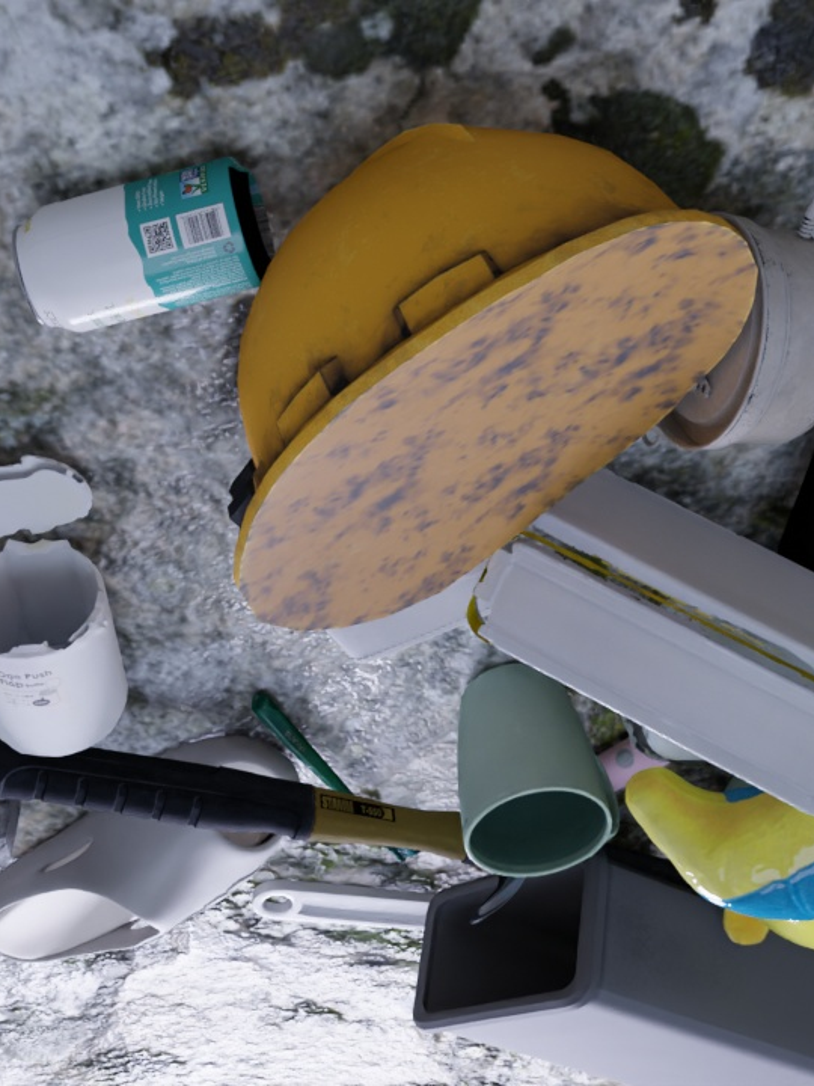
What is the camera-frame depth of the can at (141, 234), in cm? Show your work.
Edges: (21, 279), (265, 218)
Physical span parallel to the image plane ~ 10.6 cm
Span in the image = sqrt((265 - 21)**2 + (279 - 218)**2) = 252 px
Focal length ~ 1380 px
Distance from the camera = focal length * physical span / span in the image = 1380 * 10.6 / 252 = 58.0 cm
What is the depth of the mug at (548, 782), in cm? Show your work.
Edges: (518, 663), (518, 877)
Physical span parallel to the image plane ~ 12.6 cm
Span in the image = 877 - 663 = 214 px
Distance from the camera = focal length * physical span / span in the image = 1380 * 12.6 / 214 = 81.3 cm
